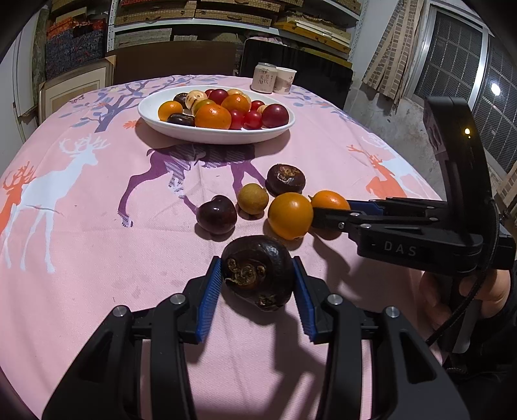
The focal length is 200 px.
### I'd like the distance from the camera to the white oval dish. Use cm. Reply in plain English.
It's 20.2 centimetres away.

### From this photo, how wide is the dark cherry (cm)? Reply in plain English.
Something like 3.1 centimetres.

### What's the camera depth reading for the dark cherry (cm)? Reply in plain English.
The dark cherry sits about 14.5 centimetres away.

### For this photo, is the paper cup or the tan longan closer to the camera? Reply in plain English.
That's the tan longan.

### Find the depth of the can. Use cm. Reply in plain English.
It's about 46.4 centimetres away.

